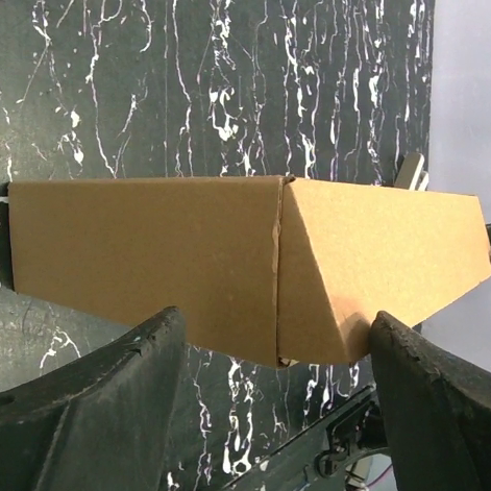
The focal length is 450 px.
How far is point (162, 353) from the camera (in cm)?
11.2
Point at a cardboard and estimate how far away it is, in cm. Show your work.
Pixel: (281, 255)
Opposite edges: (249, 177), (253, 361)
Apparent span = √((253 − 249)² + (361 − 177)²) = 184 px
Actual span ≈ 5.9 cm
Distance from the camera = focal length × actual span / apparent span = 450 × 5.9 / 184 = 14.4 cm
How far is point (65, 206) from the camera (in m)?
0.204
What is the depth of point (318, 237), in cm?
13.5
